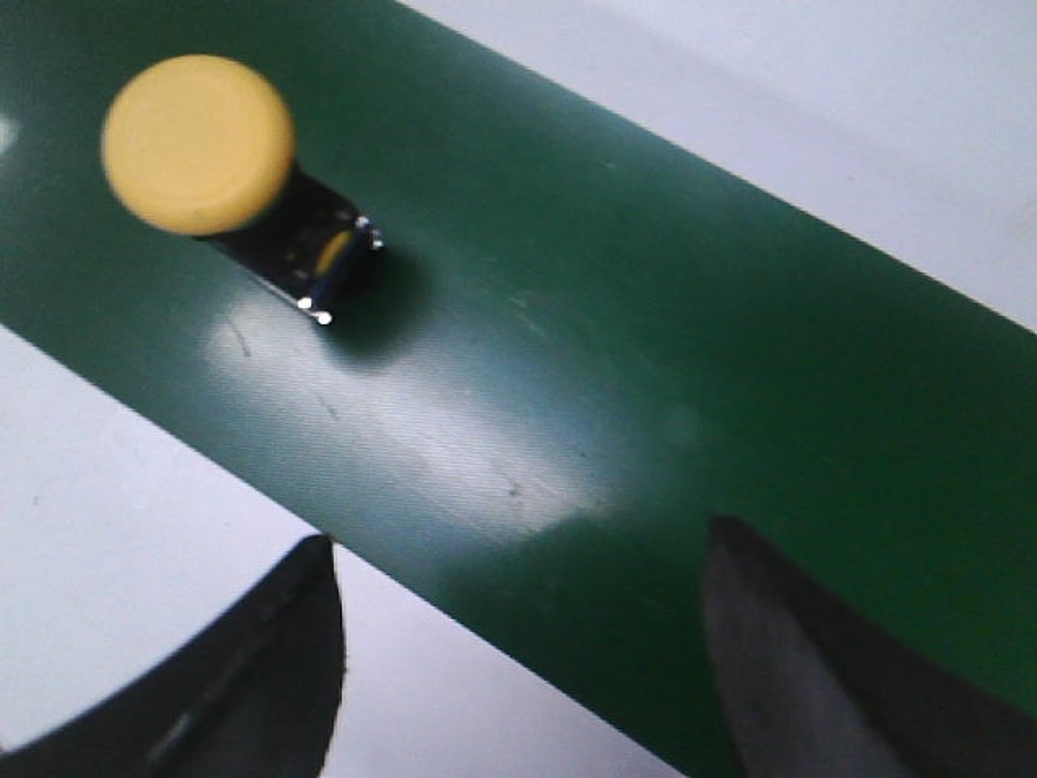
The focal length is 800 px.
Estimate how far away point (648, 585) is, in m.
0.210
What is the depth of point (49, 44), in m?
0.253
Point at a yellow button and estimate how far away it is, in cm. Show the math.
Pixel: (196, 138)
Edge pixels: (102, 145), (294, 145)
Span in pixels = 294 - 102 = 192 px
Physical span ~ 3.3 cm
Depth = focal length * physical span / span in pixels = 800 * 3.3 / 192 = 13.8 cm
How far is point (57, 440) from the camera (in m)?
0.299
